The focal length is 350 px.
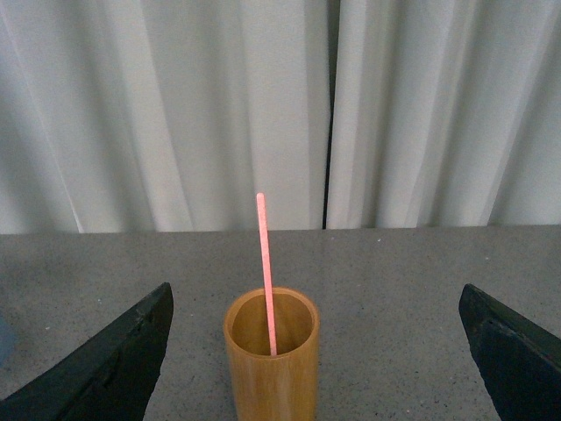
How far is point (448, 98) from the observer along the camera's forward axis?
21.44 inches

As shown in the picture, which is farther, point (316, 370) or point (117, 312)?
point (117, 312)

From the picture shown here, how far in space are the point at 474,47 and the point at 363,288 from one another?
1.314 ft

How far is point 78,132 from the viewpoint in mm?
560

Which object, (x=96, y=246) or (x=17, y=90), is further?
(x=96, y=246)

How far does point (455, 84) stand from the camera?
1.774 ft

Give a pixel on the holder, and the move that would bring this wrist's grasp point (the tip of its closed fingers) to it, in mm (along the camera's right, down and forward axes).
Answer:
[269,378], offset (-17, 103, 166)

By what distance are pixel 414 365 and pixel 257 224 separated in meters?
0.376

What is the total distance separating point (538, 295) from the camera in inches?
19.44

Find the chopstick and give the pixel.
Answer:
(266, 273)

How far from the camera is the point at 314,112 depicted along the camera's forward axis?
1.778 ft

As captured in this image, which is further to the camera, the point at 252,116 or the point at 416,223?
the point at 416,223

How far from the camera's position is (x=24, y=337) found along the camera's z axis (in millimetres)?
445

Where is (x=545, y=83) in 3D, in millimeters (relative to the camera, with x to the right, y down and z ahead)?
(419, -208, 548)

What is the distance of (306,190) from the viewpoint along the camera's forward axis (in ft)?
2.000

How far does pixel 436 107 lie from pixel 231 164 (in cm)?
34.5

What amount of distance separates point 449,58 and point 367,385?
17.81 inches

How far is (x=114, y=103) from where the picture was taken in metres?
0.559

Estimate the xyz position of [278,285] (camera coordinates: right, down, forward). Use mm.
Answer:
(-4, 105, 521)
